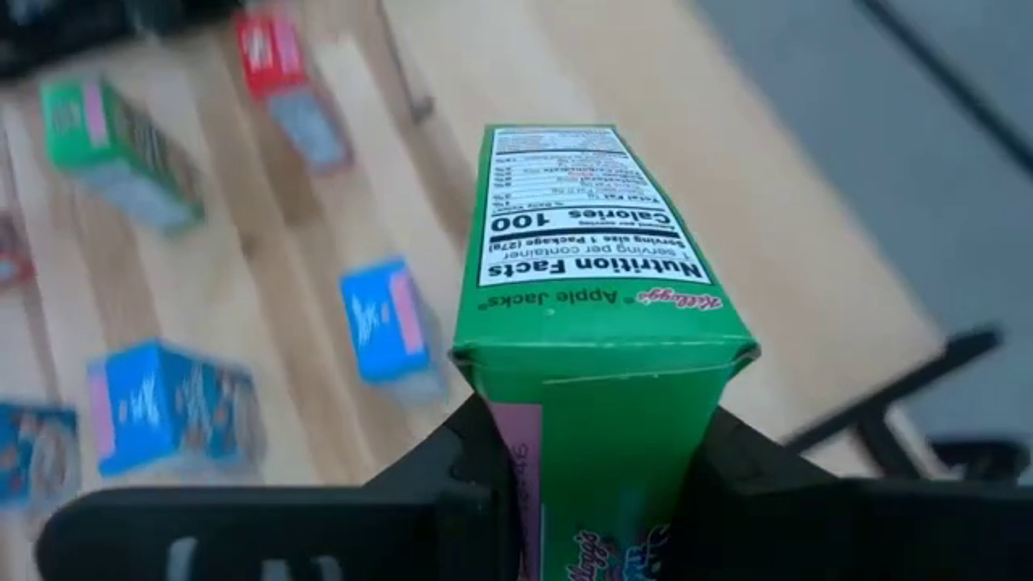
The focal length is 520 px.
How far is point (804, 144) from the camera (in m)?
1.487
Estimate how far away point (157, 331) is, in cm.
45.8
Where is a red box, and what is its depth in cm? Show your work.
Pixel: (278, 79)
Opposite edges: (261, 103), (311, 80)
Apparent size = sqrt((311 - 261)**2 + (103 - 80)**2) = 55 px
Actual size ~ 4.3 cm
Distance = focal length * actual size / apparent size = 520 * 4.3 / 55 = 40.7 cm
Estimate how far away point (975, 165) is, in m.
1.456
